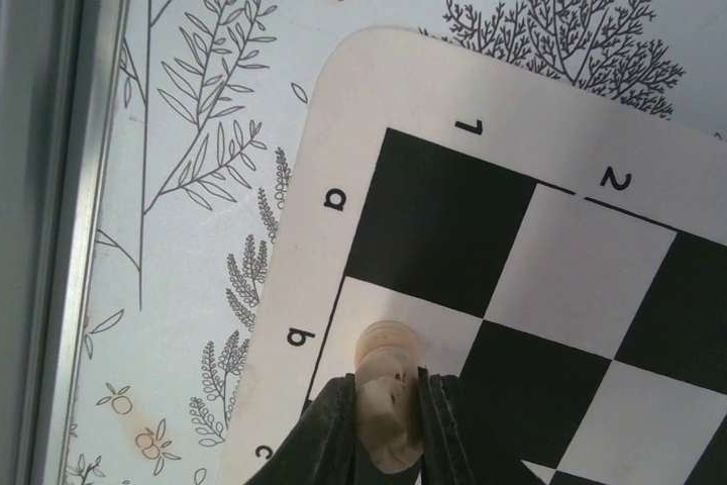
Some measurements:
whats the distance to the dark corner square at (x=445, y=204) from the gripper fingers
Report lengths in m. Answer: About 0.046 m
